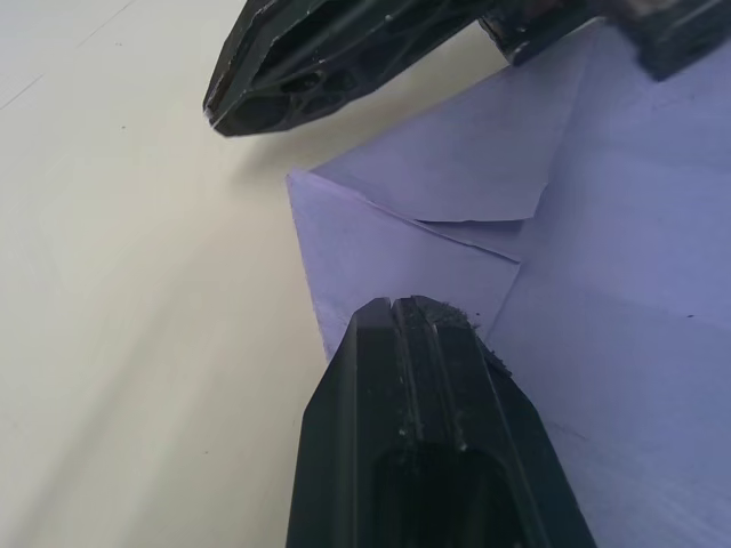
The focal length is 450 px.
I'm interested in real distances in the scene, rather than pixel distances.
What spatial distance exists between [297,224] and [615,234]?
77 mm

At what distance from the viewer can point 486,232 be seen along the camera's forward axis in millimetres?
105

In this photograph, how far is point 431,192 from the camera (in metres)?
0.114

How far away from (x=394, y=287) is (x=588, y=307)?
4.1 cm

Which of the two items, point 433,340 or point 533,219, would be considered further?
point 533,219

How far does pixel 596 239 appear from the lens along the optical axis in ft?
0.322

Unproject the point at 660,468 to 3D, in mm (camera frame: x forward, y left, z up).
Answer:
(74, -49, -33)

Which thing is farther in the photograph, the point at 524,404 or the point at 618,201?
the point at 618,201

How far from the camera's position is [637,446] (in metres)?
0.077

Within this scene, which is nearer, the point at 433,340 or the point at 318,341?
the point at 433,340

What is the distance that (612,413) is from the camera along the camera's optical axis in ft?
0.264

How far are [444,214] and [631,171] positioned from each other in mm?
45

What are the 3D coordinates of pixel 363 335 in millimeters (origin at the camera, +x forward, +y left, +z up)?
(70, 0, -10)

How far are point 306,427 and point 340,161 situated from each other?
81 mm

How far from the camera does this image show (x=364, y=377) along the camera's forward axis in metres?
0.062

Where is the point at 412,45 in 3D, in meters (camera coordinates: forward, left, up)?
(0.093, -0.010, 0.048)

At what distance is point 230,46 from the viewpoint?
0.100 metres

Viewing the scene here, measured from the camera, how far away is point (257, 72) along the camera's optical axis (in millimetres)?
95

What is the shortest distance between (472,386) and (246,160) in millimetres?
117

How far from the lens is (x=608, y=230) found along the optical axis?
0.324ft

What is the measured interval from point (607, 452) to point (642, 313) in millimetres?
29
